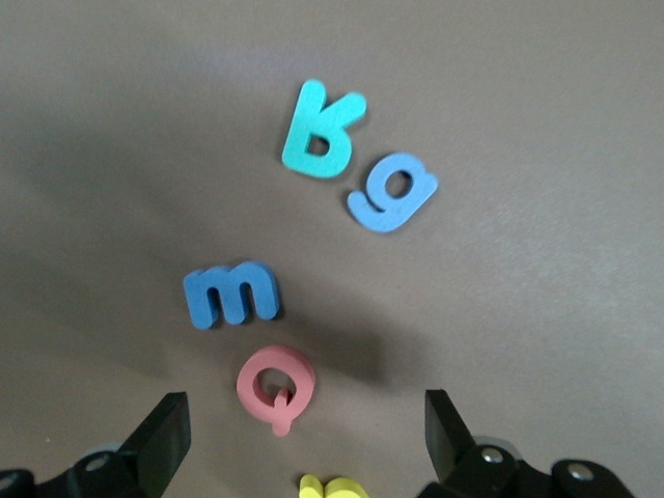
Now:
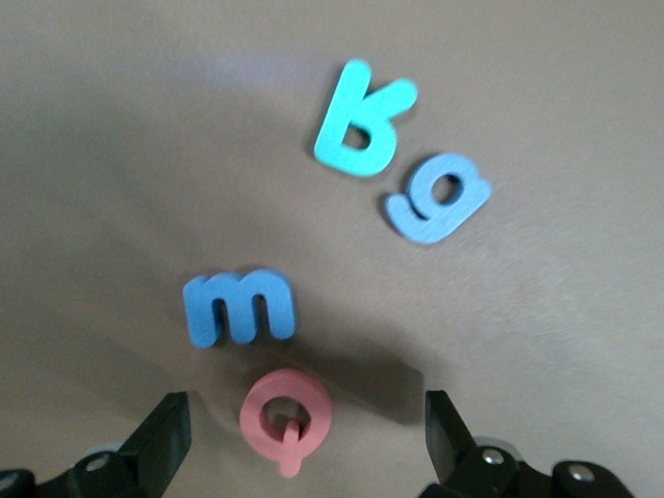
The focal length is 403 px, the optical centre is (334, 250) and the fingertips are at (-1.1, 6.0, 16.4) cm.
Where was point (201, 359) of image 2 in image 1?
[202, 337]
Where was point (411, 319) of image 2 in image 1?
[379, 298]
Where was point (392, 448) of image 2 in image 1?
[371, 411]
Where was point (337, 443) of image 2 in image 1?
[322, 407]
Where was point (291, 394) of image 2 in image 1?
[279, 366]
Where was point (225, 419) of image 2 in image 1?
[224, 387]
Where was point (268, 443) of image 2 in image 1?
[261, 408]
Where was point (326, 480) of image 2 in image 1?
[314, 438]
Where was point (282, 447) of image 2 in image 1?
[274, 411]
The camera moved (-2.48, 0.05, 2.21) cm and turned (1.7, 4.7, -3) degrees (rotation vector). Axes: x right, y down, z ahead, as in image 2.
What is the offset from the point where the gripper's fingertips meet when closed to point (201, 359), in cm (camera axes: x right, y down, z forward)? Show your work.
In image 1: (202, 337)
Lens distortion: small
Corrected for the turn = (202, 337) rotated by (-1.7, -4.7, 3) degrees = (158, 344)
Shift in x = 158 - 201 = -43 px
Pixels from centre = 158 - 334 = -176 px
Depth = (focal length * move right - pixels from centre * move ahead) / shift = (403 * (-2.48) - (-176) * 2.21) / (-43) = (-999.44 - (-388.96)) / (-43) = -610.48 / (-43) = 14.2 cm
Right of the camera = (x - centre x) * depth / focal length = (201 - 334) * 14.2 / 403 = -4.7 cm
Down from the camera = (y - centre y) * depth / focal length = (359 - 250) * 14.2 / 403 = 3.8 cm
From the fingertips = (right, down, depth) - fingertips = (-4.7, 3.8, 14.2) - (-1.1, 6.0, 16.4) = (-3.6, -2.2, -2.2) cm
Between the fingers? no
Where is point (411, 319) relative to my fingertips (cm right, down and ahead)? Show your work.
In image 1: (379, 298)
Lens distortion: small
Corrected for the turn = (379, 298) rotated by (-1.7, -4.7, 3) degrees = (343, 311)
Shift in x = 343 - 411 = -68 px
Pixels from centre = 343 - 334 = 9 px
Depth = (focal length * move right - pixels from centre * move ahead) / shift = (403 * (-2.48) - 9 * 2.21) / (-68) = (-999.44 - 19.89) / (-68) = -1019.33 / (-68) = 15.0 cm
Right of the camera = (x - centre x) * depth / focal length = (411 - 334) * 15.0 / 403 = 2.9 cm
Down from the camera = (y - centre y) * depth / focal length = (319 - 250) * 15.0 / 403 = 2.6 cm
From the fingertips = (right, down, depth) - fingertips = (2.9, 2.6, 15.0) - (-1.1, 6.0, 16.4) = (4.0, -3.4, -1.4) cm
Between the fingers? no
